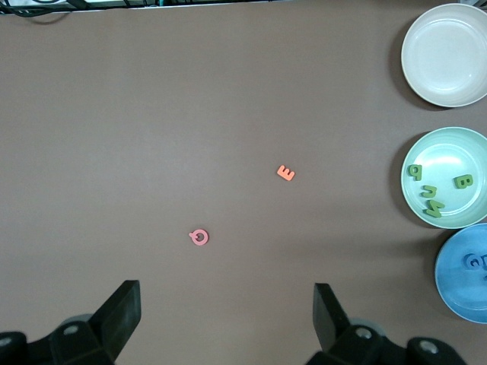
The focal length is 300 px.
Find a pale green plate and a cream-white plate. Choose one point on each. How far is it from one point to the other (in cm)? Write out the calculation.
Pale green plate: pixel (449, 155), depth ≈ 58.5 cm
Cream-white plate: pixel (445, 53), depth ≈ 58.2 cm
Difference across the image ≈ 20.3 cm
Depth difference = 58.5 − 58.2 = 0.3 cm
Straight-line distance = √(difference across the image² + depth difference²) = √(20.3² + 0.3²) = 20.3 cm
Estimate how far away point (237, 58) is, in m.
0.59
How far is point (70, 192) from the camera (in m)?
0.61
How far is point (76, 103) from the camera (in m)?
0.60
